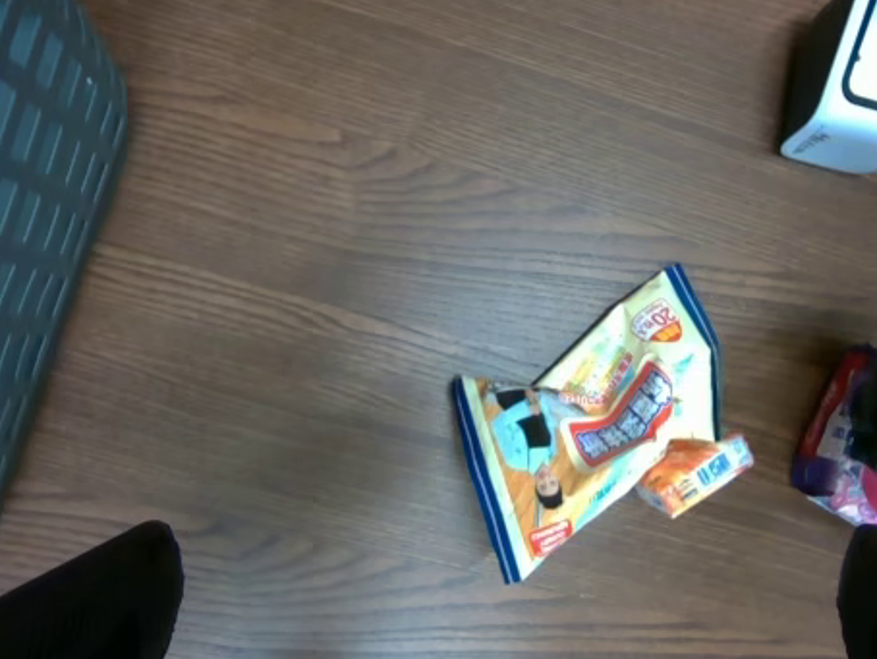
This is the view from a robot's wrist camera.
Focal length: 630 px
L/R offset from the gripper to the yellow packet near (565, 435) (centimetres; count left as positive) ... -4.2
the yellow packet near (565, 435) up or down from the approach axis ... down
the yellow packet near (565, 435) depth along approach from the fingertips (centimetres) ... 27.8
